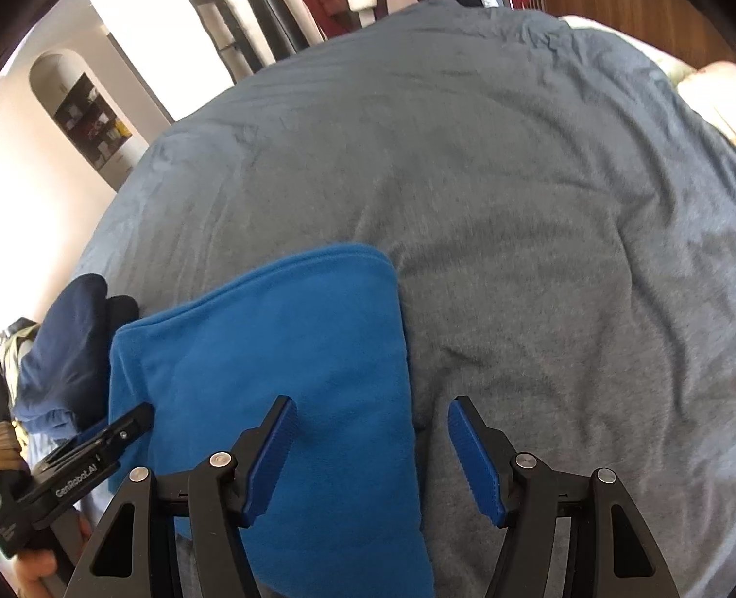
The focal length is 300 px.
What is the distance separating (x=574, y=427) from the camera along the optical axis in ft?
0.339

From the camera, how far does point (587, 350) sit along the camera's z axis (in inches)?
4.67

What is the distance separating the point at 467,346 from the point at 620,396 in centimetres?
8.7

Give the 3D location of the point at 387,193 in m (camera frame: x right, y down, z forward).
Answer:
(0.015, -0.084, 0.228)

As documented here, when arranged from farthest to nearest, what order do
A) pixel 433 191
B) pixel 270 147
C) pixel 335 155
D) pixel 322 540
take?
pixel 270 147 → pixel 335 155 → pixel 433 191 → pixel 322 540

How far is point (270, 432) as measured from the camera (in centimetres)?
8.3

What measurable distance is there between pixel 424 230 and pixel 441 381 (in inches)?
4.03

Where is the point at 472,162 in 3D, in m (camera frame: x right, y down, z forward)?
(0.086, -0.115, 0.221)

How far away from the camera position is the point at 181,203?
37.2 cm

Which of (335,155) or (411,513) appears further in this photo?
(335,155)

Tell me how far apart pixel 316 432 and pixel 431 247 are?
0.128 metres

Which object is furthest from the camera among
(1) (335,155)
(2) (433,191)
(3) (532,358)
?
(1) (335,155)

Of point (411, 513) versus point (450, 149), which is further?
point (450, 149)

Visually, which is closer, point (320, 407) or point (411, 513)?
point (411, 513)

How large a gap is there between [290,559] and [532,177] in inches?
11.22

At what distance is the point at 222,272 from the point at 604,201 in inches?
12.34

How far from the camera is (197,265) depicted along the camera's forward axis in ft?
0.869

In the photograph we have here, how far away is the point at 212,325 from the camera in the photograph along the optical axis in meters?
0.176

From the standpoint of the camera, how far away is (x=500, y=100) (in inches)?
10.34

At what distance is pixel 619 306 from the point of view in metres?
0.121

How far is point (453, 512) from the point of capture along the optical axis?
0.103m

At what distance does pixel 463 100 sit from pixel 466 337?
29.8 centimetres

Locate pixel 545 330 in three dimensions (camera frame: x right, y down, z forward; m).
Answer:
(0.090, 0.015, 0.133)
